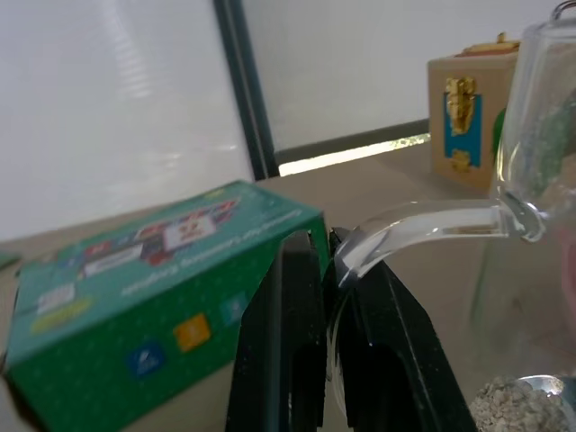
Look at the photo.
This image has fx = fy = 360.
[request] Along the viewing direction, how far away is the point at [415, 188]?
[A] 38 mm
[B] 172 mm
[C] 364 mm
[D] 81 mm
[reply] C
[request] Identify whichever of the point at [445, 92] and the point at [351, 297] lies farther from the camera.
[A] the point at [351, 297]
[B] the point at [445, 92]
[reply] B
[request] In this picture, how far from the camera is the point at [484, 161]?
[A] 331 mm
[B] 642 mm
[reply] A
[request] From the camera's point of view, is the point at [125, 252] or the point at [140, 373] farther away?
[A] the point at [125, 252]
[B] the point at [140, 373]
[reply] A
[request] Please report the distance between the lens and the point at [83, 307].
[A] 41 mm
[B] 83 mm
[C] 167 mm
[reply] C
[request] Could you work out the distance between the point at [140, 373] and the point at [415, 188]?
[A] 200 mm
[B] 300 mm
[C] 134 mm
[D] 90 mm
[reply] B
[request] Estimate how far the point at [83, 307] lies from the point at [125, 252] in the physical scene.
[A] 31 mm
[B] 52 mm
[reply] B
